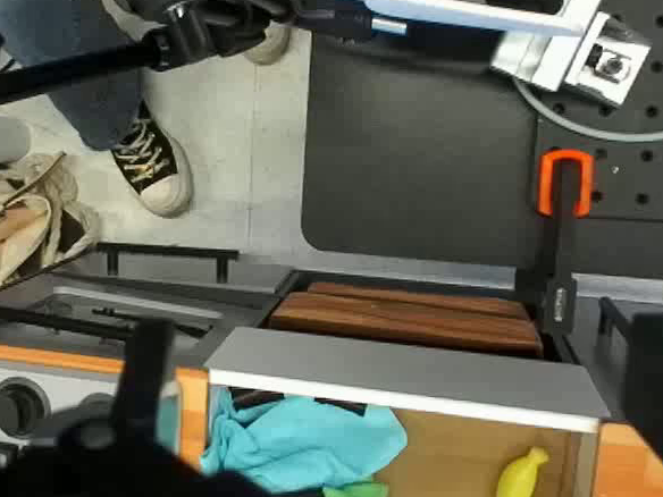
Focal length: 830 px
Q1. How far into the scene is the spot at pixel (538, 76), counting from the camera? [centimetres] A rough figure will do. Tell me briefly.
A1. 49 cm from the camera.

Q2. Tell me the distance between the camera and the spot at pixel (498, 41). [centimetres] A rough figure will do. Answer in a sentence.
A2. That's 49 cm.

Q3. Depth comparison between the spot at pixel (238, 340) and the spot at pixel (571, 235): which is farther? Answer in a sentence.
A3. My answer is the spot at pixel (238, 340).

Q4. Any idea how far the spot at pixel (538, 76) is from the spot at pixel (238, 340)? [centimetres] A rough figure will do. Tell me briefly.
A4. approx 48 cm

